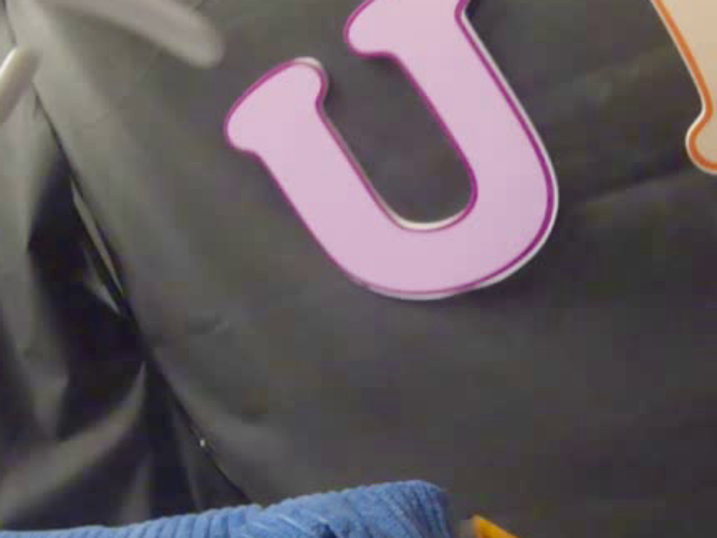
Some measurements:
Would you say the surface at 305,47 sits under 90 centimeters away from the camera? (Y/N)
Y
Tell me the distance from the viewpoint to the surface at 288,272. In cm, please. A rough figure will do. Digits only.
54
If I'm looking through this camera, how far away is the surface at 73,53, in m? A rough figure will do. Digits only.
0.63
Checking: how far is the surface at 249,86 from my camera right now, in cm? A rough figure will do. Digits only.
49
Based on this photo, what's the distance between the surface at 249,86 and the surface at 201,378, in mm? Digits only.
429
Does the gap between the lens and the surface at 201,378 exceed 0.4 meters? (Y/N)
Y
